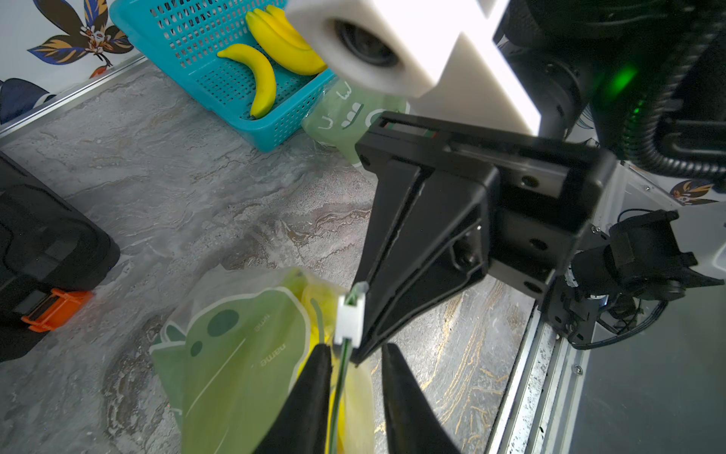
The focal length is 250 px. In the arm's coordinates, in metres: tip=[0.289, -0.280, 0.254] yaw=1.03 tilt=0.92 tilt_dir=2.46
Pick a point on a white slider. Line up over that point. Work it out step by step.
White slider: pixel (349, 321)
Going straight down, the gripper lands at: (358, 358)
Offset right in the picture ≈ -0.004 m
Offset up in the picture ≈ 0.011 m
Picture right, in the arm's axes = (cos(yaw), sin(yaw)) = (cos(1.03), sin(1.03)) = (0.515, 0.857)
Picture up, in the arm's axes = (-sin(yaw), cos(yaw)) = (-0.857, 0.515)
Move = offset right · picture right + offset up · picture up = -0.004 · (0.515, 0.857) + 0.011 · (-0.857, 0.515) = (-0.011, 0.002) m
Target = tip + move = (0.289, -0.280) + (-0.011, 0.002) = (0.278, -0.278) m
Distance to move = √((-0.011)² + 0.002²) = 0.011 m
Lined up before the move (within 0.02 m)? 0.011 < 0.02, so yes
